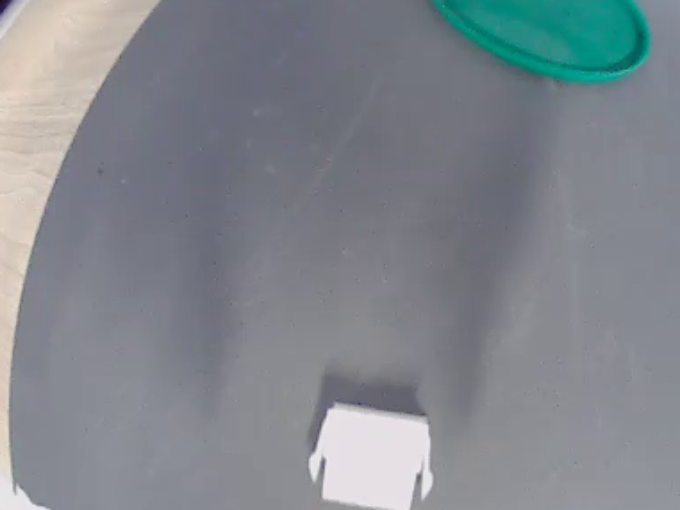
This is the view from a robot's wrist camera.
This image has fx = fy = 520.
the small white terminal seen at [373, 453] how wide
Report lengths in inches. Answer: Best guess: 1.1 inches.
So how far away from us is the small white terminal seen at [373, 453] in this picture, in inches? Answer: The camera is 4.7 inches from the small white terminal seen at [373, 453].
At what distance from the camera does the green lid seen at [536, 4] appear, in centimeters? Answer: The depth is 13.7 centimeters.
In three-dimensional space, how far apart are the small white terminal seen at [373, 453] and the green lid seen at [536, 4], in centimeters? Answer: About 15.5 centimeters, straight-line.
